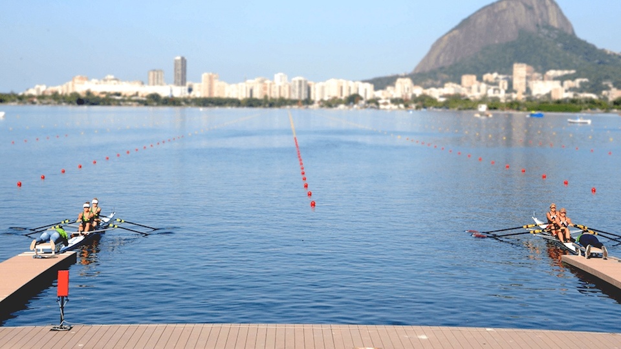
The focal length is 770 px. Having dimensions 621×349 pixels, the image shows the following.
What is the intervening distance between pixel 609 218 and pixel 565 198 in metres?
8.87

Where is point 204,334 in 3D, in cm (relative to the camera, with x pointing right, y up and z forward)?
(-271, -408, 1958)

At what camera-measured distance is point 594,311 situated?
24.0 m

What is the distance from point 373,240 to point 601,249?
9.92 metres

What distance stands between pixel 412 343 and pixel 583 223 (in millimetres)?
25113

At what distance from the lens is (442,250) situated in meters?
33.2

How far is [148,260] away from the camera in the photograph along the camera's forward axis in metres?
30.5

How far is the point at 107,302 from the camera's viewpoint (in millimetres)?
24188

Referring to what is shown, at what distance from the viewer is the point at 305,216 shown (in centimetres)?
4147

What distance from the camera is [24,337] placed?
757 inches

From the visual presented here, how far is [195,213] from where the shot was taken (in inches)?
1667

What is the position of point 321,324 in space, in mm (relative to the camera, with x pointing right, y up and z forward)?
(312, -4131, 21172)

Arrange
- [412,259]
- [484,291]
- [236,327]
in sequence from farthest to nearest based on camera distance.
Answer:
1. [412,259]
2. [484,291]
3. [236,327]

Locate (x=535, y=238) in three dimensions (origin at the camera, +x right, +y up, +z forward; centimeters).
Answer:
(1075, -308, 3672)

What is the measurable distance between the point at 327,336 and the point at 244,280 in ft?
27.1

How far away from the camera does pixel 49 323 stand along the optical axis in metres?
21.7

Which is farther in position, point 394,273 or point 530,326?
point 394,273

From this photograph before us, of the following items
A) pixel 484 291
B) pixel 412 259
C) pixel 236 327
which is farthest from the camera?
pixel 412 259

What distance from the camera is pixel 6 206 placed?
1745 inches

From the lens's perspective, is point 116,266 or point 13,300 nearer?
point 13,300

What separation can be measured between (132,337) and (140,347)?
91 centimetres

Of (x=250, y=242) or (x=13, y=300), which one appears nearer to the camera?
(x=13, y=300)

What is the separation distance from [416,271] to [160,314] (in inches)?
409
